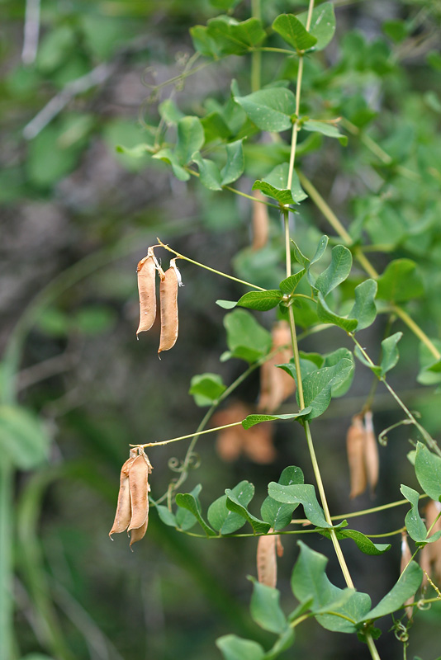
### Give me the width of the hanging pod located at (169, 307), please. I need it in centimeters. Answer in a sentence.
Measured across, the hanging pod located at (169, 307) comes to 0.5 centimetres.

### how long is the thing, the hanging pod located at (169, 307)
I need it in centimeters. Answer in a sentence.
Physically, the hanging pod located at (169, 307) is about 3.0 centimetres in length.

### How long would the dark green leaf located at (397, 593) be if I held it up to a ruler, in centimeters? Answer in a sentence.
Measured along its longest side, the dark green leaf located at (397, 593) is about 2.4 centimetres.

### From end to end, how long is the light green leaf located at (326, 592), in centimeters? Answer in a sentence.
The longest measurement of the light green leaf located at (326, 592) is around 2.7 centimetres.

